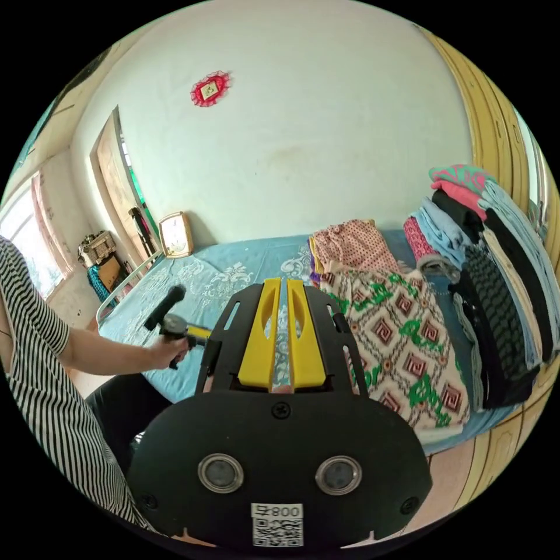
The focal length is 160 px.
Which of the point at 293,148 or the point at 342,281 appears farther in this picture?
the point at 293,148

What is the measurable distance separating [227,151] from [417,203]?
49.59 inches

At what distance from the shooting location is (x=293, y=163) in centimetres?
81.8

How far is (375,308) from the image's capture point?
0.446 m

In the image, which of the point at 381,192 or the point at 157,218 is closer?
the point at 381,192

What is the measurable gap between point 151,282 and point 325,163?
1.517m

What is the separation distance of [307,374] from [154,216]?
1.946 m

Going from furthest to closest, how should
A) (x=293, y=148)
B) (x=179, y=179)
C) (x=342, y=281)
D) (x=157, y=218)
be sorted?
(x=157, y=218)
(x=179, y=179)
(x=293, y=148)
(x=342, y=281)

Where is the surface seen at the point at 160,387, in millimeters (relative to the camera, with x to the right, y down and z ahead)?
(-449, 383, 452)

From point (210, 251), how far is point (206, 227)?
22.7 centimetres

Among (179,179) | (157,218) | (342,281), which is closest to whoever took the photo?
(342,281)

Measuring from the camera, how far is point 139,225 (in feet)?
4.174

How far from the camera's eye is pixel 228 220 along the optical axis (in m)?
1.180

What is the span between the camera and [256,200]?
1031 mm

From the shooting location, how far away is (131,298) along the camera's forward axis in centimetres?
101.2

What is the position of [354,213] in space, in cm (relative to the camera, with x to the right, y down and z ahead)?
(47.7, -45.6, 92.7)

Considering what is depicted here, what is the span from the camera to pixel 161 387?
45.0cm

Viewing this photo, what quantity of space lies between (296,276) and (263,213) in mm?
590

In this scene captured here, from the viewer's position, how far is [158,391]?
0.453 metres

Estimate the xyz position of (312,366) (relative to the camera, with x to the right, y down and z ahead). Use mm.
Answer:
(14, 35, 65)

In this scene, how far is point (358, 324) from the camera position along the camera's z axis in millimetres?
428

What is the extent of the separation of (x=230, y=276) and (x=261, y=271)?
0.182 m

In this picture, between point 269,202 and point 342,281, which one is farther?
point 269,202
